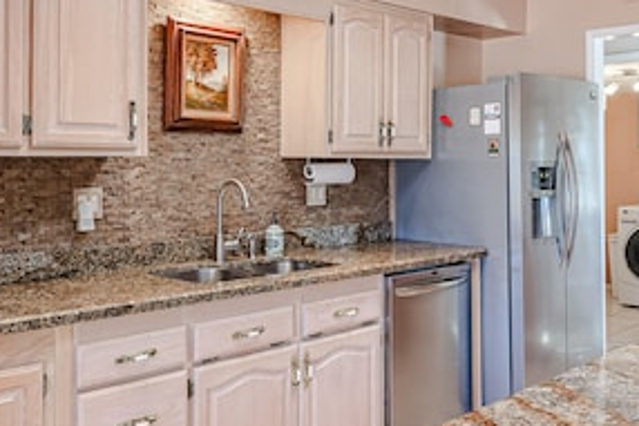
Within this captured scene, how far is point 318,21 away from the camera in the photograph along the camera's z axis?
330cm

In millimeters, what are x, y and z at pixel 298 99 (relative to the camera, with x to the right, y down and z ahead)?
(-97, -550, 3458)

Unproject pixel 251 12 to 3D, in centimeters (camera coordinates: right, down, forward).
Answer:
(-32, -95, 340)

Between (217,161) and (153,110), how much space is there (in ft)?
1.29

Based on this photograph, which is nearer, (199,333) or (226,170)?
(199,333)

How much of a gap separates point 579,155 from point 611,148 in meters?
3.81

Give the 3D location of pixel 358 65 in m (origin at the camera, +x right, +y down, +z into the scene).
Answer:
(0.19, -0.71, 3.41)

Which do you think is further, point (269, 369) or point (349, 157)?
point (349, 157)

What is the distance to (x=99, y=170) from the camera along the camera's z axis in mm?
2900

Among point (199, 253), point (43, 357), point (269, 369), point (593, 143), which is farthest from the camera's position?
point (593, 143)

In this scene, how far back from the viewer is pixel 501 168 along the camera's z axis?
11.7 feet

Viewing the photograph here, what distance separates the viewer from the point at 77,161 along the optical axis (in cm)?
284

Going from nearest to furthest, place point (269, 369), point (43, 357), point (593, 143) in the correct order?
point (43, 357), point (269, 369), point (593, 143)

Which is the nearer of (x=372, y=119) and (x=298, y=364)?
(x=298, y=364)

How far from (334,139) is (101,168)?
104 centimetres

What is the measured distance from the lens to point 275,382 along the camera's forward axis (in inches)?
109

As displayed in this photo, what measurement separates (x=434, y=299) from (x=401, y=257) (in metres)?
0.26

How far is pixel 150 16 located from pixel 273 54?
68 centimetres

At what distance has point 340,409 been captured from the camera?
302 centimetres

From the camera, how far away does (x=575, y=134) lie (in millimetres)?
3805

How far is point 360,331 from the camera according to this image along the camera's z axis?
10.1 feet

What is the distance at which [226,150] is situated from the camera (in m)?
3.35

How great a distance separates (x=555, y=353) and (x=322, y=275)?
5.24 ft
